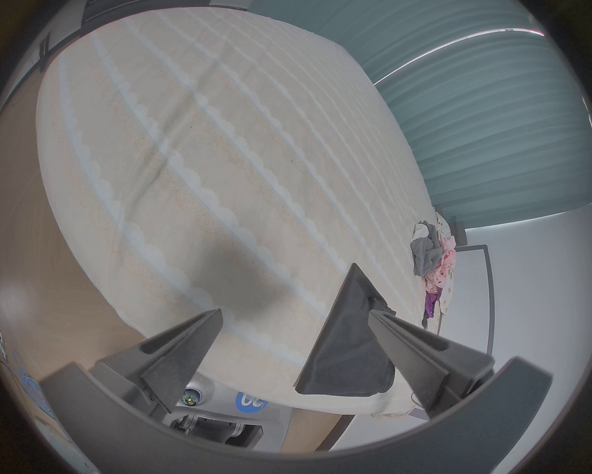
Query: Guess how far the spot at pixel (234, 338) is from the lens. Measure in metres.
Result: 0.146
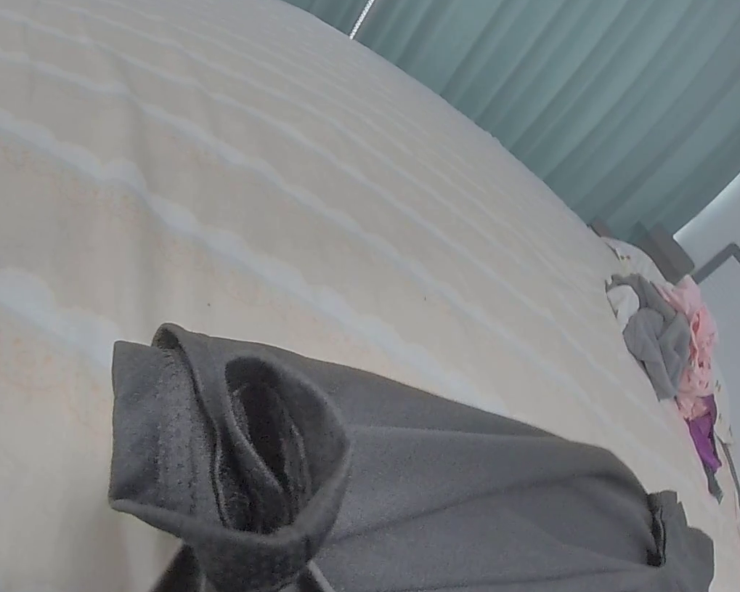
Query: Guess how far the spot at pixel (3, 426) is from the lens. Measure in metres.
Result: 0.062
